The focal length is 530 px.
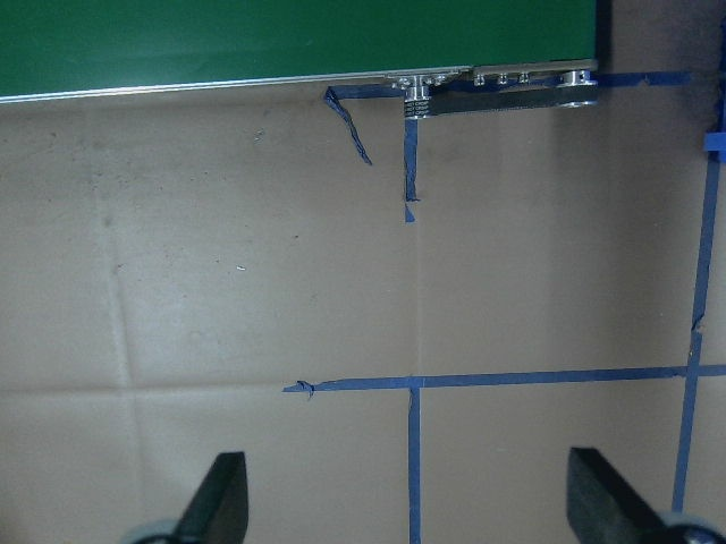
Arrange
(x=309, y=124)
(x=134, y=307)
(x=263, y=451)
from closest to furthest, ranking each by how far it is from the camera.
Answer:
(x=309, y=124) < (x=134, y=307) < (x=263, y=451)

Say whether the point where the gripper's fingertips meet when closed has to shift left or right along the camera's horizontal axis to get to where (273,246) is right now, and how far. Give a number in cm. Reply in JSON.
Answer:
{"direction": "left", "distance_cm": 8.6}

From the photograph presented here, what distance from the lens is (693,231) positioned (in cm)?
42.6

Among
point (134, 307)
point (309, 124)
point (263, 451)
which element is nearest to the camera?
point (309, 124)

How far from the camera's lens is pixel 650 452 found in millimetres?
469

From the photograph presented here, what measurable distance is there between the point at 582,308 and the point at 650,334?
0.064 metres

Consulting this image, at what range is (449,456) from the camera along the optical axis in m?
0.469

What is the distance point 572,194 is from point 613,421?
0.204 m

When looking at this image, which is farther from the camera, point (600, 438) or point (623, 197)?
point (600, 438)

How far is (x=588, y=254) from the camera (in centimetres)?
43.0

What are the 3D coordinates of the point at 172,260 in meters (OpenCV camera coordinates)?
(-0.157, -0.010, 0.432)

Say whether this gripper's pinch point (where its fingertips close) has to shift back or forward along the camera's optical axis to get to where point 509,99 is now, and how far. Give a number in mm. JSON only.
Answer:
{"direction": "forward", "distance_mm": 183}

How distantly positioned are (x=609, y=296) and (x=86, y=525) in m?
0.510

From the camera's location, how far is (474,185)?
1.372ft

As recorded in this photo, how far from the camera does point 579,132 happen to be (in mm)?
409

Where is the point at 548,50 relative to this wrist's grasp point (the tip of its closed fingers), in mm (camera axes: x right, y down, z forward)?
(102, -195, 167)

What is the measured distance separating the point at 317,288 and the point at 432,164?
0.137 metres

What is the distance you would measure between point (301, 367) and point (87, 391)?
0.614 ft

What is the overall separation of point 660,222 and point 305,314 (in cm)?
29.8

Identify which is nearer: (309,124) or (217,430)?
(309,124)

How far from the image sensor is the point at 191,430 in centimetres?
46.5

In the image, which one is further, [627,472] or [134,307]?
[627,472]

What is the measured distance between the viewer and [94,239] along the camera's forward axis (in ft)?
1.404

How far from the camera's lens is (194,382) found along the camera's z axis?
1.493 feet

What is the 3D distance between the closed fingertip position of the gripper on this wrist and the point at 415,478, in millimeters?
341

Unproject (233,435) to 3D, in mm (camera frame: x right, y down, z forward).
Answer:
(-117, 145, 466)

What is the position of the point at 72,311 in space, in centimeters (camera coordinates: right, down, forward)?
(-24.6, 3.3, 44.1)
